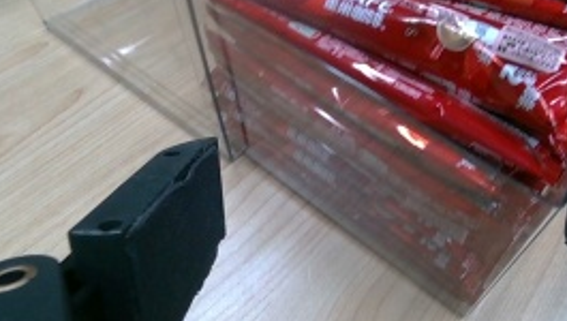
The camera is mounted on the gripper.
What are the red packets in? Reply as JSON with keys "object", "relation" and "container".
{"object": "red packets", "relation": "in", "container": "clear plastic box"}
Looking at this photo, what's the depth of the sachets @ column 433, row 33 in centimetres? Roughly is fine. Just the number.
14
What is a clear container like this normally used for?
storing or displaying items
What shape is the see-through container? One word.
rectangular
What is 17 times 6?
102
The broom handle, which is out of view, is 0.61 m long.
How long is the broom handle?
0.61 m
